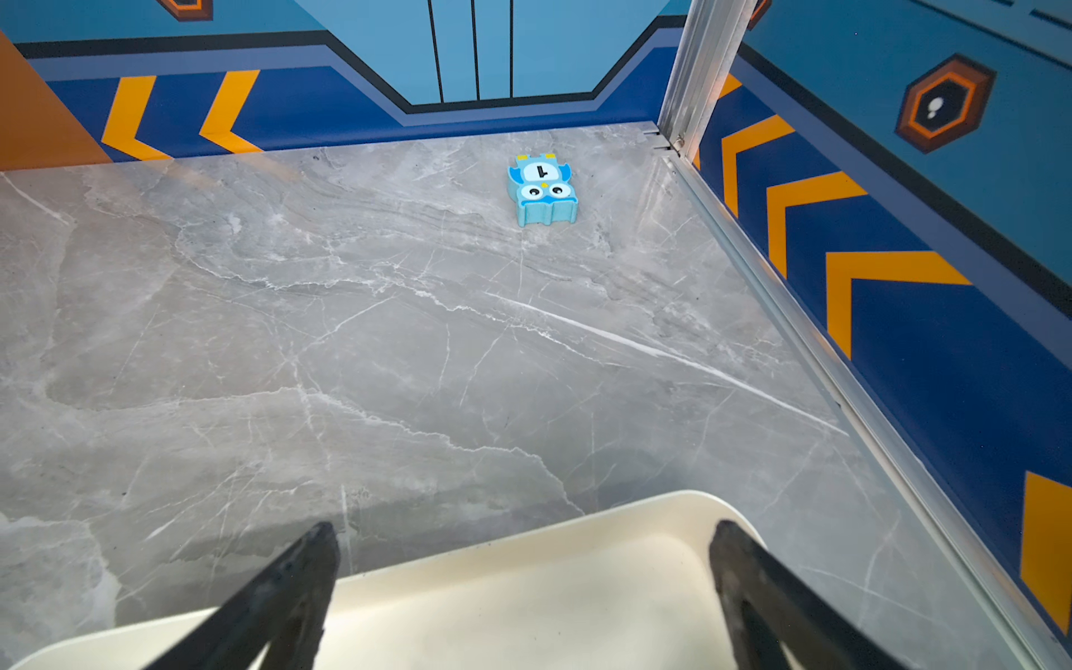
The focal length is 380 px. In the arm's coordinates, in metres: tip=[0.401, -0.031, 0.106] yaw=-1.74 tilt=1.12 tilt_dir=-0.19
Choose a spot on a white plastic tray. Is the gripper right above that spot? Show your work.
White plastic tray: pixel (593, 592)
Spot straight below the gripper: (520, 583)
Offset right in the image ≈ 0.033 m
Offset up in the image ≈ -0.003 m
Image right, in the arm's axes = (cos(yaw), sin(yaw)) = (cos(-1.74), sin(-1.74)) = (-0.168, -0.986)
Image up, in the arm's axes = (-sin(yaw), cos(yaw)) = (0.986, -0.168)
Move = offset right * image right + offset up * image up = 0.033 * (-0.168, -0.986) + (-0.003) * (0.986, -0.168) = (-0.009, -0.032) m
Goal = tip + move = (0.401, -0.031) + (-0.009, -0.032) = (0.392, -0.063) m
Length of the move = sqrt((-0.009)^2 + (-0.032)^2) = 0.033 m
Lined up (within 0.02 m)? 0.033 >= 0.02, so no
